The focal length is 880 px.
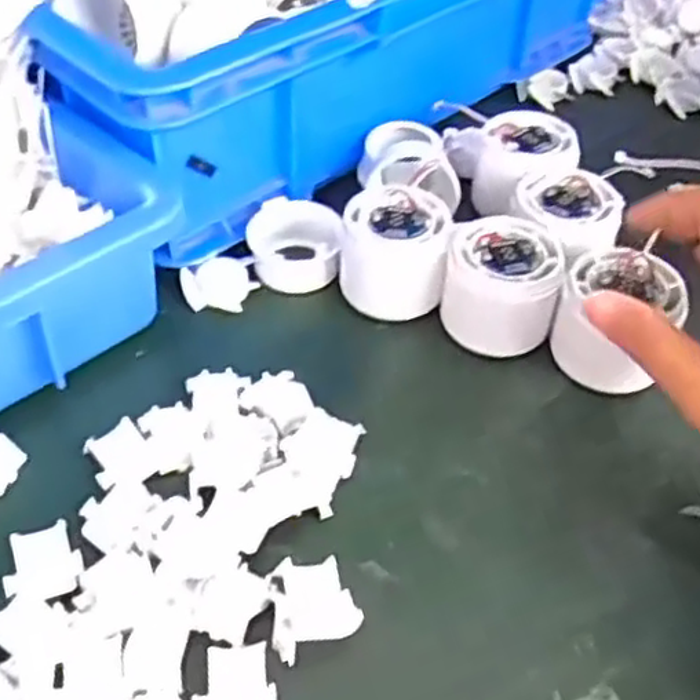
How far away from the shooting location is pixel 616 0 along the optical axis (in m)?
0.698

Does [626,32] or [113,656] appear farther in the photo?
[626,32]

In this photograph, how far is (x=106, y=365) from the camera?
44.6 centimetres

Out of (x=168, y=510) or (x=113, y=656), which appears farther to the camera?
(x=168, y=510)

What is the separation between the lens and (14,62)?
0.455 meters

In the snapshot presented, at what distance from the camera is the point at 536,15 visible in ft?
2.019

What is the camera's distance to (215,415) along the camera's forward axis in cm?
41.3

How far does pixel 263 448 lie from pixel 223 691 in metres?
0.110

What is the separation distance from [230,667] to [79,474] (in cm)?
11.6

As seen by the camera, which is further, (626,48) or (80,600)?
(626,48)

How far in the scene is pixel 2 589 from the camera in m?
0.354

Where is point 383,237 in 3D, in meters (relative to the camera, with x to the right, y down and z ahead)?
(0.017, -0.057, 0.445)

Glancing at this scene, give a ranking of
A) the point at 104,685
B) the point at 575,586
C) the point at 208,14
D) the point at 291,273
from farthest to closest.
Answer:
the point at 208,14 > the point at 291,273 > the point at 575,586 > the point at 104,685

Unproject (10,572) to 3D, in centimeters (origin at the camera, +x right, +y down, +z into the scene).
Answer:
(-13.6, 8.9, 35.7)

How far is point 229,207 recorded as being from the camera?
492 millimetres

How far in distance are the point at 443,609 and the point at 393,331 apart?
15.7 cm

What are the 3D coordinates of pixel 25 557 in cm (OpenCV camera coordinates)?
(-13.2, 8.4, 36.1)

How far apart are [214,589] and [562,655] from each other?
0.139 metres

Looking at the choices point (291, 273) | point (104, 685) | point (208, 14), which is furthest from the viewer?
point (208, 14)

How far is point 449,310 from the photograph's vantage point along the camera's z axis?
45.1 cm

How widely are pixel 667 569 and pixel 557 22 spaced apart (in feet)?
1.391

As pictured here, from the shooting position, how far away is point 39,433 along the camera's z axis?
0.407m

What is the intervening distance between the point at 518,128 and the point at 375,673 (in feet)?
1.065
